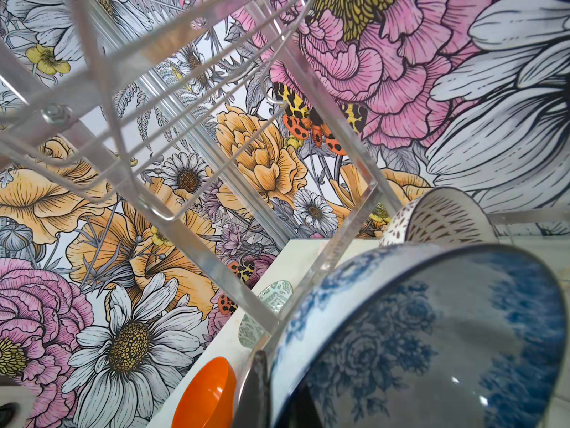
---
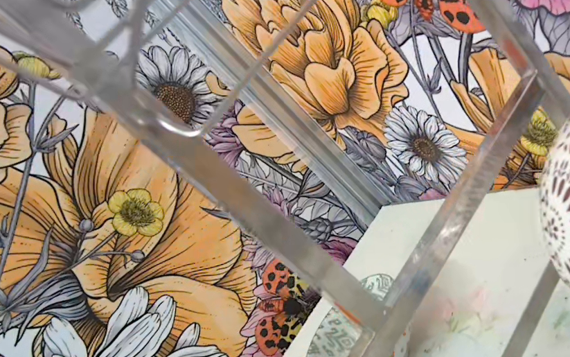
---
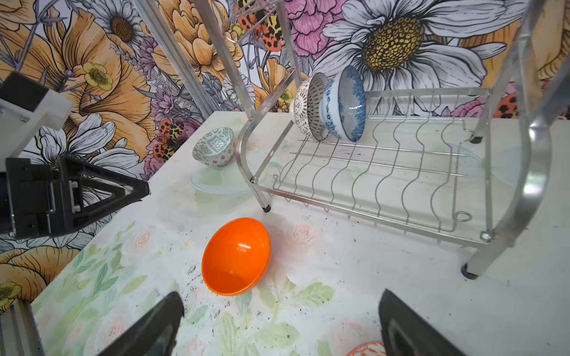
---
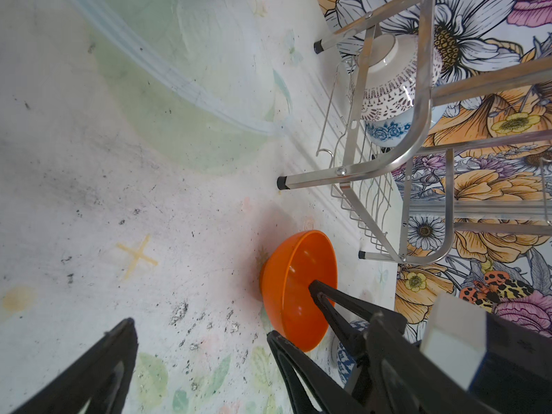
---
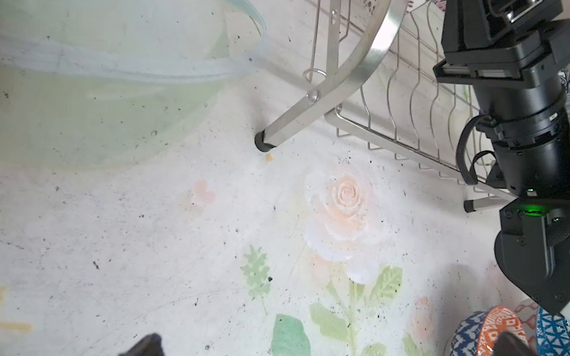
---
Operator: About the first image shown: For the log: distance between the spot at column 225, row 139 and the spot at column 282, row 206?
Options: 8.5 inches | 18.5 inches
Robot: 8.5 inches
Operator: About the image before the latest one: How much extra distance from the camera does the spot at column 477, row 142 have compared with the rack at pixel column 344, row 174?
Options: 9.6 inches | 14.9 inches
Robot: 9.6 inches
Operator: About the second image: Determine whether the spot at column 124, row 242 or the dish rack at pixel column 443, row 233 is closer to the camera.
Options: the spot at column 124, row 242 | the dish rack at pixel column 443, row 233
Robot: the dish rack at pixel column 443, row 233
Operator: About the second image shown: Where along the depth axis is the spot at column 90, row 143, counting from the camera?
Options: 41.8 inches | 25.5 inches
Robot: 25.5 inches
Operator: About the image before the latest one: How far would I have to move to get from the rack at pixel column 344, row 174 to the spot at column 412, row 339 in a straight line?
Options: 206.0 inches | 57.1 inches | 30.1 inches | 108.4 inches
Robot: 30.1 inches
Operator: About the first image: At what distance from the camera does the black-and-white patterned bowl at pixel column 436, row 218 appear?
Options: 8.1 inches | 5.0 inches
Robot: 8.1 inches
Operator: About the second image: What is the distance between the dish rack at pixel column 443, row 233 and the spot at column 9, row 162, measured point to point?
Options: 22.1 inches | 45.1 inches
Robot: 22.1 inches
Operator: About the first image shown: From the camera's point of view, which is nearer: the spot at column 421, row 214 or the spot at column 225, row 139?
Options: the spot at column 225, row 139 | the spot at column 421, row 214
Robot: the spot at column 421, row 214
